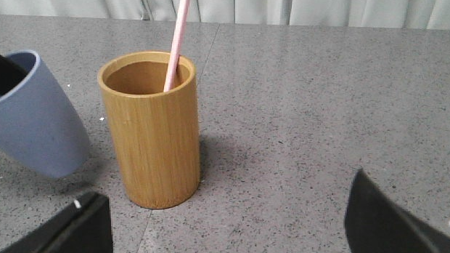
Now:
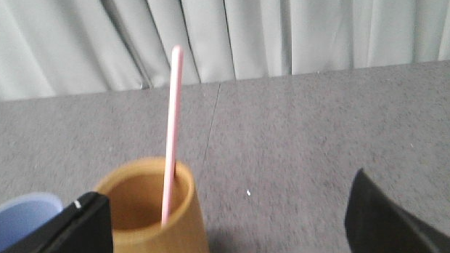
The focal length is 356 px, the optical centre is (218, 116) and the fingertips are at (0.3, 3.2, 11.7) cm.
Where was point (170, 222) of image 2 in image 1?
[173, 90]
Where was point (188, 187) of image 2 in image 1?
[189, 73]
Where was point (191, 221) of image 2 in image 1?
[189, 97]
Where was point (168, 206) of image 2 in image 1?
[171, 79]
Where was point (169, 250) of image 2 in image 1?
[168, 114]
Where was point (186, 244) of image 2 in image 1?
[182, 115]
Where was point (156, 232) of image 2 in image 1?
[159, 94]
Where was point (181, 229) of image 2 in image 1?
[180, 99]
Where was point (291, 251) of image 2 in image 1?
[267, 156]
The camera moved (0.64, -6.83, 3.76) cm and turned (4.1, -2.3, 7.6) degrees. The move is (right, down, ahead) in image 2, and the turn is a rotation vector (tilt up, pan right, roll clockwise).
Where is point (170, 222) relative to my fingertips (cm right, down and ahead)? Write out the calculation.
Same point in image 1: (173, 90)
Lens distortion: small
With the camera's turn undone = (173, 90) rotated by (-4.1, 2.3, -7.6) degrees = (186, 121)
Parallax in y = 121 − 222 = -101 px
Pixels from centre = 121 − 116 = 5 px
Depth = (focal length × move down − pixels from centre × move ahead) ÷ parallax = (356 × (-6.83) − 5 × 3.76) ÷ (-101) = (-2431.48 − 18.8) ÷ (-101) = -2450.28 ÷ (-101) = 24.3 cm
Right of the camera = (x − centre x) × depth ÷ focal length = (170 − 218) × 24.3 ÷ 356 = -3.3 cm
Down from the camera = (y − centre y) × depth ÷ focal length = (222 − 116) × 24.3 ÷ 356 = 7.2 cm
From the fingertips = (right, down, depth) − fingertips = (-3.3, 7.2, 24.3) − (0.3, 3.2, 11.7) = (-3.6, 4.0, 12.6) cm
Between the fingers? no
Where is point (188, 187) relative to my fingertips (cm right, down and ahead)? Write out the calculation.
Same point in image 1: (189, 73)
Lens distortion: small
With the camera's turn undone = (189, 73) rotated by (-4.1, 2.3, -7.6) degrees = (200, 102)
Parallax in y = 102 − 187 = -85 px
Pixels from centre = 102 − 116 = -14 px
Depth = (focal length × move down − pixels from centre × move ahead) ÷ parallax = (356 × (-6.83) − (-14) × 3.76) ÷ (-85) = (-2431.48 − (-52.64)) ÷ (-85) = -2378.84 ÷ (-85) = 28.0 cm
Right of the camera = (x − centre x) × depth ÷ focal length = (188 − 218) × 28.0 ÷ 356 = -2.4 cm
Down from the camera = (y − centre y) × depth ÷ focal length = (187 − 116) × 28.0 ÷ 356 = 5.6 cm
From the fingertips = (right, down, depth) − fingertips = (-2.4, 5.6, 28.0) − (0.3, 3.2, 11.7) = (-2.7, 2.4, 16.3) cm
Between the fingers? no
